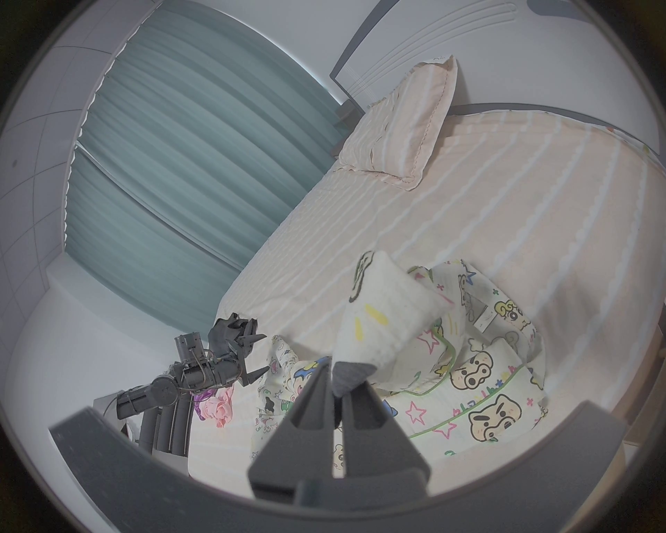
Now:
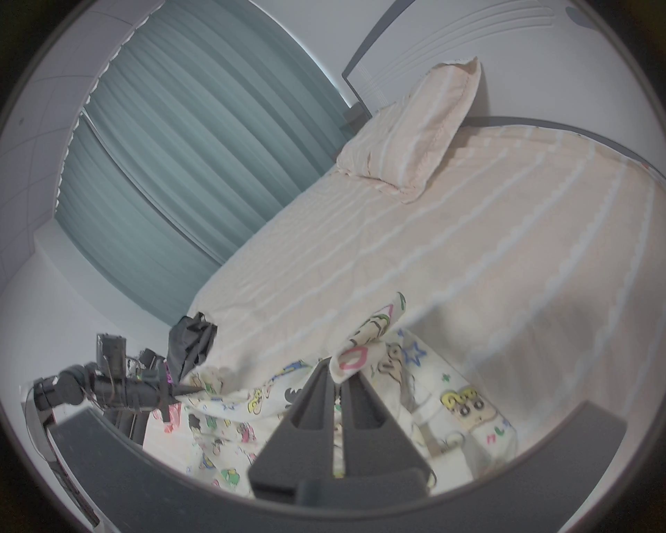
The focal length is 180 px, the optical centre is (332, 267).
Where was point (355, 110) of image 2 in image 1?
[346, 107]
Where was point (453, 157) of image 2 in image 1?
[443, 146]
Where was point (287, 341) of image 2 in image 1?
[333, 311]
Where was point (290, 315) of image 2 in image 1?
[330, 292]
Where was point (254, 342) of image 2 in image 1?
[301, 320]
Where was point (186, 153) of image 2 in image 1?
[191, 170]
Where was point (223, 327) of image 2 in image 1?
[263, 319]
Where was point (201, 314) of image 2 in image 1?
[235, 315]
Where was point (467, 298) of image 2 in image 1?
[462, 251]
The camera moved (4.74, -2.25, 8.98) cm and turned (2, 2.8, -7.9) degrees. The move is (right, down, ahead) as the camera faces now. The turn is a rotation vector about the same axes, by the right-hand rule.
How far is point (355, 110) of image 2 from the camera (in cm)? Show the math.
In image 1: (346, 107)
Lens distortion: too large to triangulate
Depth ≈ 99.7 cm
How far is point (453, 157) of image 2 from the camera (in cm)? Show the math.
In image 1: (443, 146)
Lens distortion: too large to triangulate
Depth ≈ 34.2 cm
